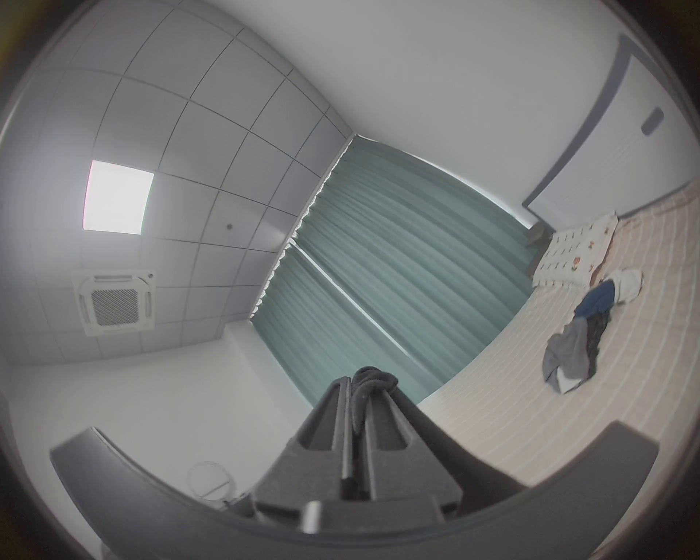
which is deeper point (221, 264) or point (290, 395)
Point (290, 395).
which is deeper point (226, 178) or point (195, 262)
Point (195, 262).
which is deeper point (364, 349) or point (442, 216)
Point (364, 349).
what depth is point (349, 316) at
214cm.
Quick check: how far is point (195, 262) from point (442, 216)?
264cm.
